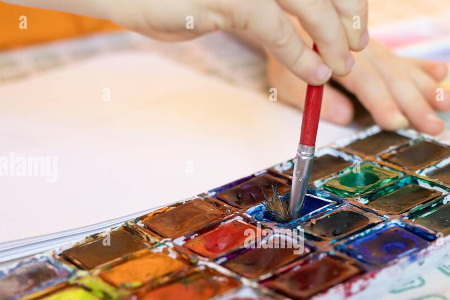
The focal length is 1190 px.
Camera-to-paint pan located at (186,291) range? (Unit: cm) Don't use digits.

Thirty-six centimetres.

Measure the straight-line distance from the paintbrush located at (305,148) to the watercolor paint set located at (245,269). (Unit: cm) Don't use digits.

Five centimetres.

